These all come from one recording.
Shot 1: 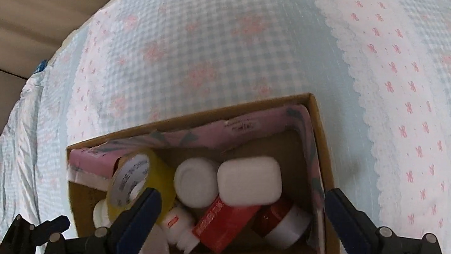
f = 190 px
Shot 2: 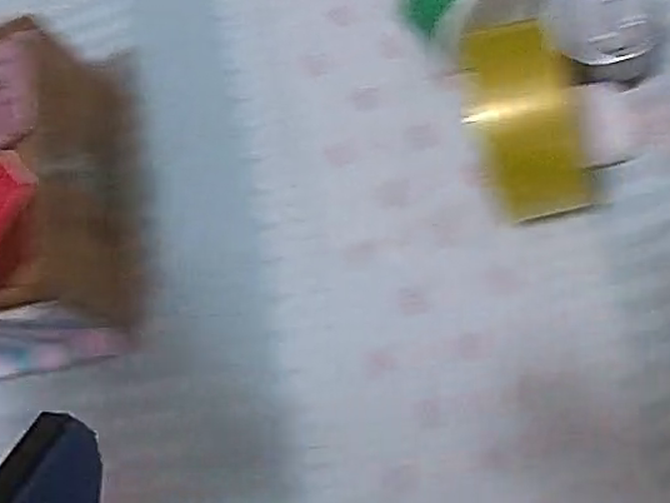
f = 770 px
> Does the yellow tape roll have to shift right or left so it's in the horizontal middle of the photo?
Left
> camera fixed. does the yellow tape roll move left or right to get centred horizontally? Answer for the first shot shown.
Right
